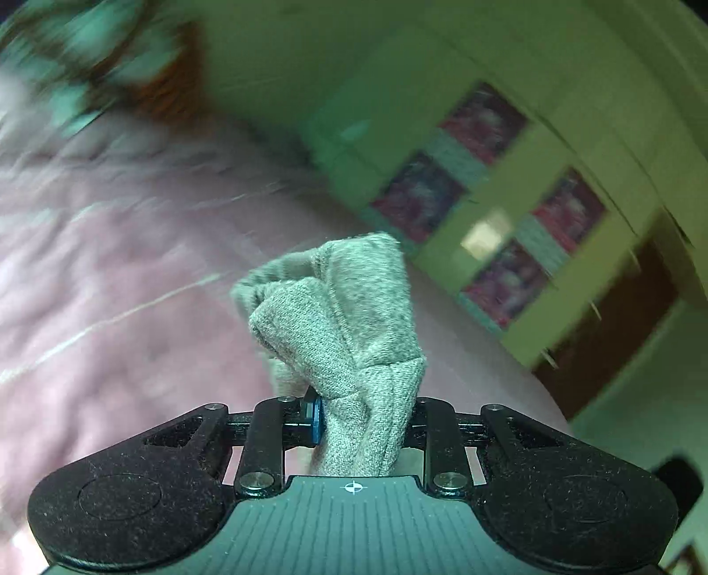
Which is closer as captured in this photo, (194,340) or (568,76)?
(194,340)

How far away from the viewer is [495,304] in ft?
6.85

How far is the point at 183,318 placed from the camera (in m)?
0.27

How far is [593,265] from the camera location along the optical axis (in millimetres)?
1893

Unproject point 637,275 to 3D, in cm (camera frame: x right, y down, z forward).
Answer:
(250.6, -25.0, 218.9)

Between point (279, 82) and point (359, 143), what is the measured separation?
2.722 ft

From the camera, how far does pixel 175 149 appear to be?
0.52 meters

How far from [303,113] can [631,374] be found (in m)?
3.59

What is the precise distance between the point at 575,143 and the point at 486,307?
51.22 inches

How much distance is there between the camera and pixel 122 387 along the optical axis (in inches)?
6.82

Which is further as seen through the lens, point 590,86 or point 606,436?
point 606,436

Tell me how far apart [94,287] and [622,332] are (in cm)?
344.3

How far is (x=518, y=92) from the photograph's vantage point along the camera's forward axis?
163.6 cm

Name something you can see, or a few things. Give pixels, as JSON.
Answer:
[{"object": "bunched grey pants", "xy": [345, 318]}]

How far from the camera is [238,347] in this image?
0.29m

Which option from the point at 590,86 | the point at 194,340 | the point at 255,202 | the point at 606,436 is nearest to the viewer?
the point at 194,340

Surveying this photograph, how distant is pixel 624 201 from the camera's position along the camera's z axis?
1715 mm

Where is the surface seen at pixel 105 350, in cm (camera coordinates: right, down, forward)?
(-17.0, 3.2, 18.2)
